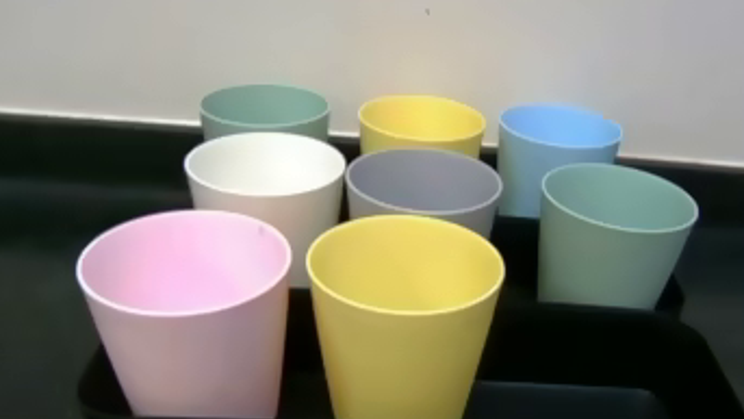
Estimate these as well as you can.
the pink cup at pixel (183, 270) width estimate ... 6.4 cm
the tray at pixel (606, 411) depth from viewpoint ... 33.5 cm
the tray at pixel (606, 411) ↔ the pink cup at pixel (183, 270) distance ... 20.0 cm
